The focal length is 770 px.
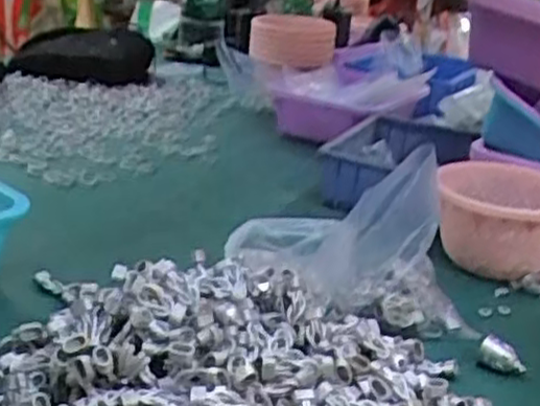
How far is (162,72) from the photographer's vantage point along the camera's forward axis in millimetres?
1265

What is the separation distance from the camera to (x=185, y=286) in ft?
1.772

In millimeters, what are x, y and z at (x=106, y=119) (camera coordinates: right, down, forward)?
(-232, -118, 1101)

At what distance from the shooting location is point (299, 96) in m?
1.069

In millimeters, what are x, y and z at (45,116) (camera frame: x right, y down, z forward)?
(-324, -124, 1124)

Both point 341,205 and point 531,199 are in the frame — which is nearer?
point 531,199

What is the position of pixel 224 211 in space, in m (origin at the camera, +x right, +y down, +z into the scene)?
(-0.051, 0.010, 0.863)

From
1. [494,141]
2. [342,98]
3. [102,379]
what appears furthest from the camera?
[342,98]

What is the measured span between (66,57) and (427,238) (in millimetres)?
776

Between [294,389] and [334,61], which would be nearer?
[294,389]

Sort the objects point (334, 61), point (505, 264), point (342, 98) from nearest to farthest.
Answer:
1. point (505, 264)
2. point (342, 98)
3. point (334, 61)

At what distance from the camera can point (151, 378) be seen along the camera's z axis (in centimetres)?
47.0

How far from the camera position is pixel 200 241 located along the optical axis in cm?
84.5

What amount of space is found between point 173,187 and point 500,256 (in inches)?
14.71

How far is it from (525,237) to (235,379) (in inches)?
14.43

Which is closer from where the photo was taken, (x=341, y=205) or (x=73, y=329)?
(x=73, y=329)

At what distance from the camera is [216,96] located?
1177mm

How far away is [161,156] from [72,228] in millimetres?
236

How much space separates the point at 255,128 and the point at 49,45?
0.340 meters

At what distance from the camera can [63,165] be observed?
96.3cm

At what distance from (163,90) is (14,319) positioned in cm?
61.9

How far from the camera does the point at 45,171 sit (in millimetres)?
953

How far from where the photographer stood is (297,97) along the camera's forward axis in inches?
41.96
